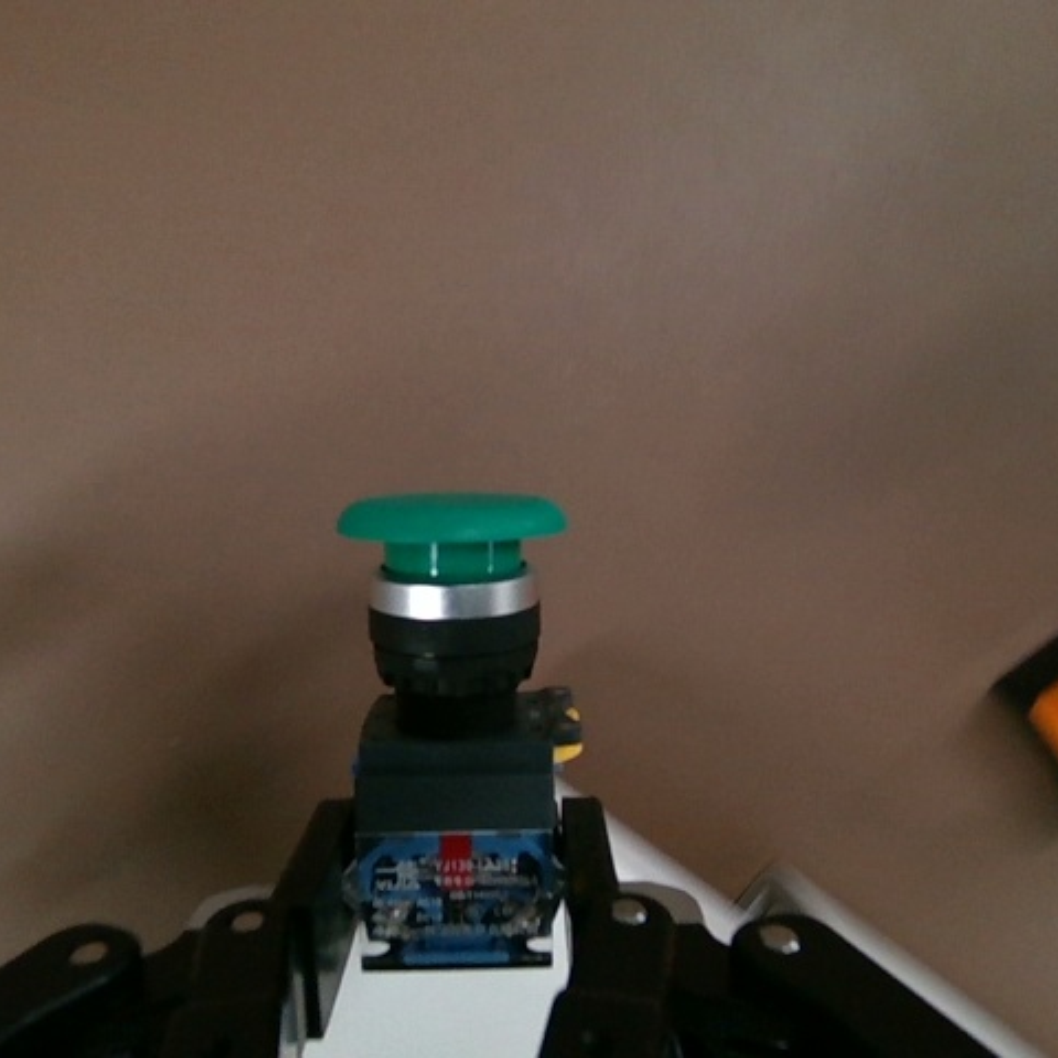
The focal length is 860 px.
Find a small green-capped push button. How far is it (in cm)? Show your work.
Location: (444, 538)
Endpoints: (451, 494), (451, 583)
Span in pixels = 583 − 494 = 89 px
True span ≈ 1.5 cm
Depth = focal length × true span / span in pixels = 860 × 1.5 / 89 = 14.5 cm
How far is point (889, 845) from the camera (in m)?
0.42
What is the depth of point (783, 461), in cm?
40.0
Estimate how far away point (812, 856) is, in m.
0.42
